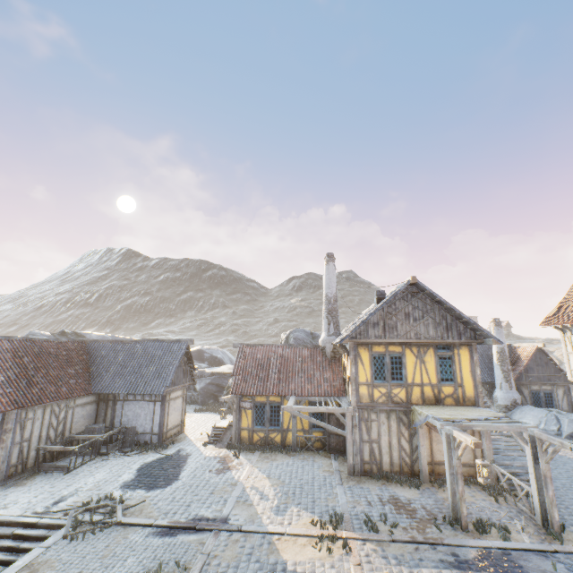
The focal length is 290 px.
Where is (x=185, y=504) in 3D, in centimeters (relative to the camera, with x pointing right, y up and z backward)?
(-367, -794, -1044)

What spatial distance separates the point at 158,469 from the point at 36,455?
5.68 m

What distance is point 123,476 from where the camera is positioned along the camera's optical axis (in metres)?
12.6

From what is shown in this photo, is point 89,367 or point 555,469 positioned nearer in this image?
point 555,469

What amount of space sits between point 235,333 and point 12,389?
66.7 metres

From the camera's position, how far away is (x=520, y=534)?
893 centimetres

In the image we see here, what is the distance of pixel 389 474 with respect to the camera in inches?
498

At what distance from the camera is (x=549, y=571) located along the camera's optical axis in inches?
293

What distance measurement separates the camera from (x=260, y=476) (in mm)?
12727

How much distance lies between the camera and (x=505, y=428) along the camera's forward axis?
9961mm

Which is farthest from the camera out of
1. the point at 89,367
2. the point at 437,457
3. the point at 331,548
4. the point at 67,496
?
the point at 89,367

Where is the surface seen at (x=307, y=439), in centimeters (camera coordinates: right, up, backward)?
(119, -861, -1616)

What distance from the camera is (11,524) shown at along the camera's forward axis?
9.35m

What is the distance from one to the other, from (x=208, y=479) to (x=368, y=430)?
24.4 ft

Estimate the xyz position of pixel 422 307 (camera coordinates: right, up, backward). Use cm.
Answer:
(656, -102, -1386)

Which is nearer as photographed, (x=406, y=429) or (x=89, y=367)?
(x=406, y=429)

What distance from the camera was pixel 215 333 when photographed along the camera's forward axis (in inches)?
3123

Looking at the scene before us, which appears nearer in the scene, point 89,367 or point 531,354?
point 89,367

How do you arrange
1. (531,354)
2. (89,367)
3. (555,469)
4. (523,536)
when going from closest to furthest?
(523,536), (555,469), (89,367), (531,354)

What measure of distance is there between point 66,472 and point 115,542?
21.1ft

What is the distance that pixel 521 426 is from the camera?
32.6 feet

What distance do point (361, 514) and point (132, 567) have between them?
7077 millimetres

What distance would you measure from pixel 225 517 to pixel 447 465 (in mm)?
7810
